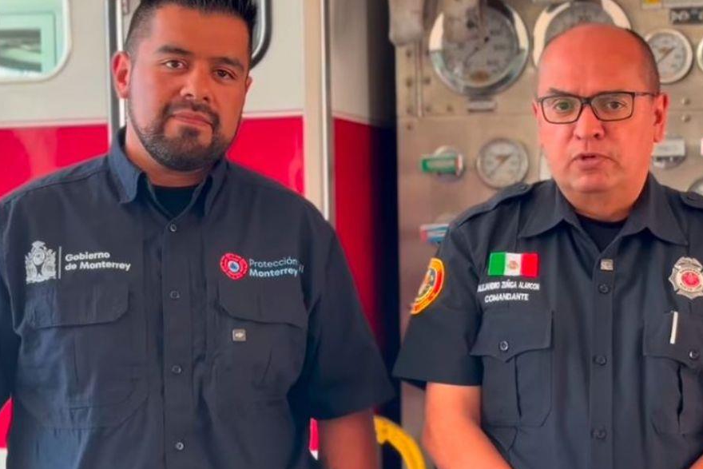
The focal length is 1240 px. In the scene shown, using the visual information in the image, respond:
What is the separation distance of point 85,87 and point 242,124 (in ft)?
1.34

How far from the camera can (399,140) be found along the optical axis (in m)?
3.23

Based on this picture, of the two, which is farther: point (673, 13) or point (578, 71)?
point (673, 13)

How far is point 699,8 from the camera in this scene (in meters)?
3.12

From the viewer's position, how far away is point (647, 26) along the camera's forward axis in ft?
10.3

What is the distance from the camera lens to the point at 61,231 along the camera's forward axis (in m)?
2.13

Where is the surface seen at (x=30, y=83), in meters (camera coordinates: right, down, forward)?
(-0.76, -0.36, 2.96)

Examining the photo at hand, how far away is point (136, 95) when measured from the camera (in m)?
2.13

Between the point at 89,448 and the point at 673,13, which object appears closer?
the point at 89,448

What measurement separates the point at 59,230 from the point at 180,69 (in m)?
0.35

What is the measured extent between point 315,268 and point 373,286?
1.01 meters

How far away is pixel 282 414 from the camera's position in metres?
2.15

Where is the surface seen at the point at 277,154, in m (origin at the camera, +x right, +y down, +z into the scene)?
(-0.17, -0.18, 2.83)

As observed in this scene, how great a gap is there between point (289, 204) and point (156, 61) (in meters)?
0.35

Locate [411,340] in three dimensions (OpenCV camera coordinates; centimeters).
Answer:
(11, 19, 225)

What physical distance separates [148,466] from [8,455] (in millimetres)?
268

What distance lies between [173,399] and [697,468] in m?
0.88

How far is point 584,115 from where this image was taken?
6.97 feet

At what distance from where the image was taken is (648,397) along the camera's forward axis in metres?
2.10

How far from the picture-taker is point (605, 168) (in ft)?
7.00
